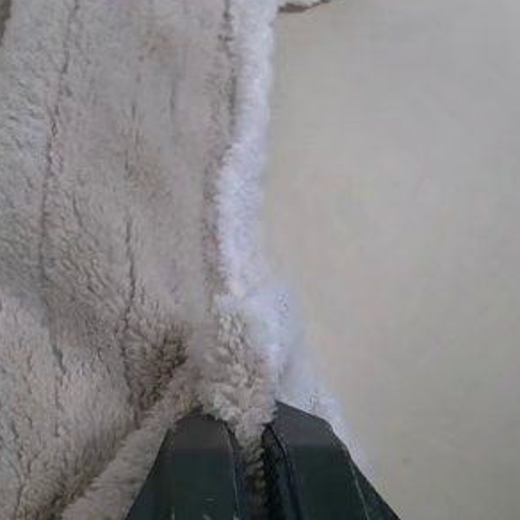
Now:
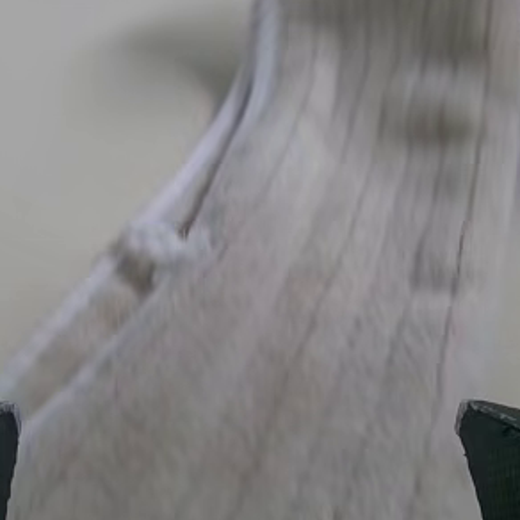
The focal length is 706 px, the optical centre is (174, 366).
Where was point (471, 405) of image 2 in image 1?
on the gripper
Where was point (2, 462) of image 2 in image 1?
on the gripper
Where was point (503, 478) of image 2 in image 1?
on the gripper
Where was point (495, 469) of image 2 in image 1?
on the gripper
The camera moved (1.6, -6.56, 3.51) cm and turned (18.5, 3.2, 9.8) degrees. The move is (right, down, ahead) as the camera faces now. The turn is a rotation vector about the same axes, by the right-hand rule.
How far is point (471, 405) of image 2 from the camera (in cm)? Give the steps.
Same point in image 1: it moves with the camera, so can't triangulate
Depth ≈ 10.0 cm
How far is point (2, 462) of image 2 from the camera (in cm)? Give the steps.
Same point in image 1: it moves with the camera, so can't triangulate
Depth ≈ 9.6 cm
